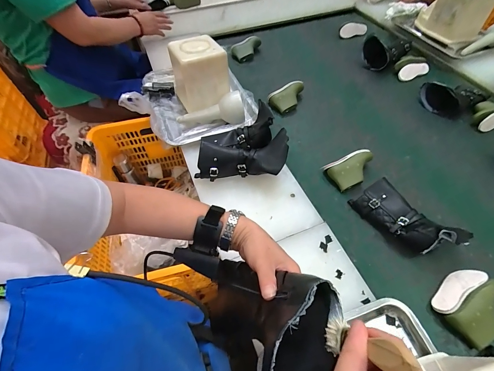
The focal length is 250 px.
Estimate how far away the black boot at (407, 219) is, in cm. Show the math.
Edges: (371, 184), (464, 244)
True span: about 25.3 cm
Apparent span = sqrt((464 - 371)^2 + (244 - 184)^2) = 111 px
Distance from the camera = focal length * true span / apparent span = 250 * 25.3 / 111 = 57.0 cm
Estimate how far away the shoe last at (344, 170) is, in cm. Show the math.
Edges: (327, 176), (372, 154)
True span: about 13.7 cm
Apparent span = sqrt((372 - 327)^2 + (176 - 154)^2) = 50 px
Distance from the camera = focal length * true span / apparent span = 250 * 13.7 / 50 = 68.5 cm
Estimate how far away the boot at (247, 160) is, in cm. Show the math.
Edges: (198, 159), (288, 151)
True span: about 21.8 cm
Apparent span = sqrt((288 - 198)^2 + (159 - 151)^2) = 90 px
Distance from the camera = focal length * true span / apparent span = 250 * 21.8 / 90 = 60.6 cm
